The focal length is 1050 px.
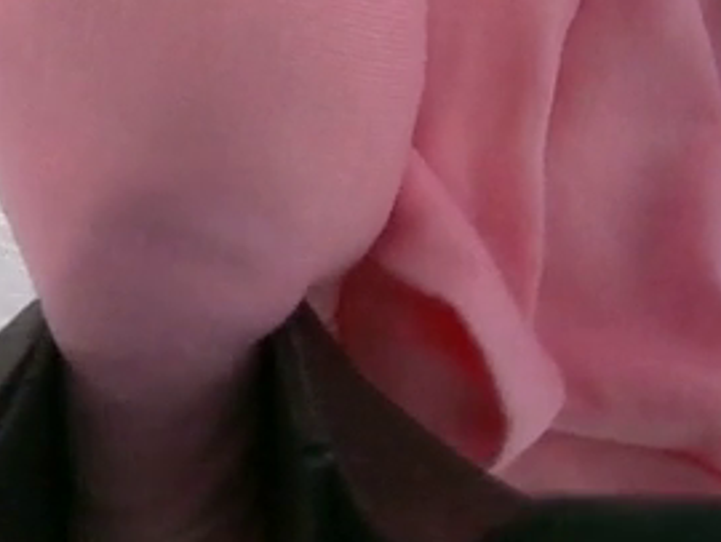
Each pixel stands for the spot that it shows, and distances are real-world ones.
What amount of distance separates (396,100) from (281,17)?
0.067 ft

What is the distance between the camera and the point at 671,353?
14.8 centimetres

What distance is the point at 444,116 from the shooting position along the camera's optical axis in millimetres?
138

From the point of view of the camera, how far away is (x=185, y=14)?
0.098 metres

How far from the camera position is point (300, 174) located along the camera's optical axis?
0.364ft

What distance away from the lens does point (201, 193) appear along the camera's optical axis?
0.106m

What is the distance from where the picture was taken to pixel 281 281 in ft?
0.386

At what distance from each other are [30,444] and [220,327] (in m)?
0.027

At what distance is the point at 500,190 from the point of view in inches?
5.56

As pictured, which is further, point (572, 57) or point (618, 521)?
point (572, 57)

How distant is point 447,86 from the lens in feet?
0.452

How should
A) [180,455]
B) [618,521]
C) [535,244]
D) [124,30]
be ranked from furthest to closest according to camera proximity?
[535,244] → [180,455] → [124,30] → [618,521]

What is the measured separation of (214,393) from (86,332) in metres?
0.017

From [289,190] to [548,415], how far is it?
0.056 metres

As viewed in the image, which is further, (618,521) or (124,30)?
(124,30)

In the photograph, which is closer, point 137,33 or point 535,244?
point 137,33

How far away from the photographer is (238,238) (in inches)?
4.36

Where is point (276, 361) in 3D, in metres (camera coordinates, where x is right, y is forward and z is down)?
(-0.009, 0.116, 0.010)

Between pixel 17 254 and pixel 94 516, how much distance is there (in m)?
0.057

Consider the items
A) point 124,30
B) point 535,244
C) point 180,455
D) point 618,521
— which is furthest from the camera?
point 535,244

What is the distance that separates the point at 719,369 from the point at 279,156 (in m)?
0.071

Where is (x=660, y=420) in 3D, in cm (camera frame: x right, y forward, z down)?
(4.0, 15.1, 2.0)

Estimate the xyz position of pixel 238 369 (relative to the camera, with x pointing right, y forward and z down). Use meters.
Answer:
(-0.014, 0.120, 0.011)
